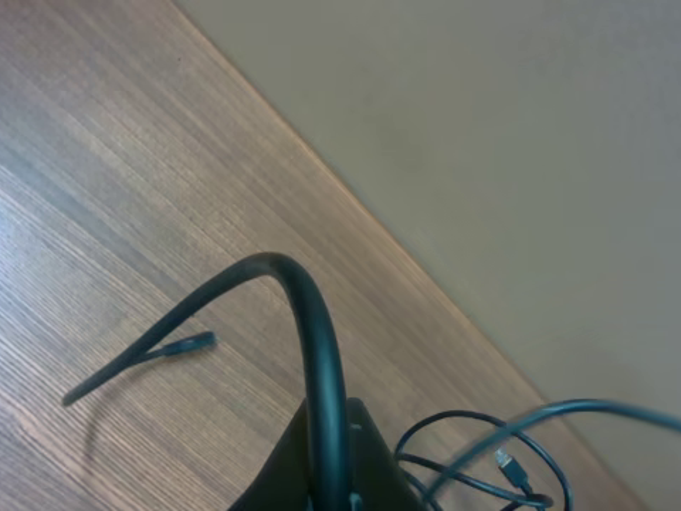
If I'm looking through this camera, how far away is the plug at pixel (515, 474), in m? 0.514 meters
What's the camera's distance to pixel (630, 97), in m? 0.363 meters
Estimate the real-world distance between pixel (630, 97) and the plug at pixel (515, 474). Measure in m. 0.403 meters
